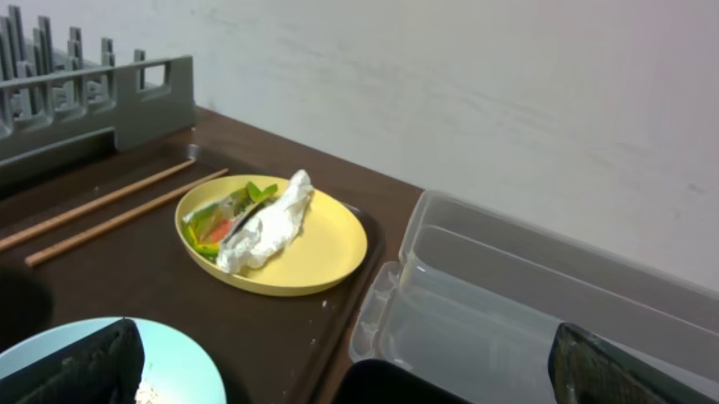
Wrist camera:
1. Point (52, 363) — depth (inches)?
2.7 in
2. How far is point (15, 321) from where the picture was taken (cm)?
25.5 cm
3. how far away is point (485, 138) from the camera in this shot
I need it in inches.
22.6 in
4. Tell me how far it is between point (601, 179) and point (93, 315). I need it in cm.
58.3 cm
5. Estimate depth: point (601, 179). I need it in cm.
55.4 cm
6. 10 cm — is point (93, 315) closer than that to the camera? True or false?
False
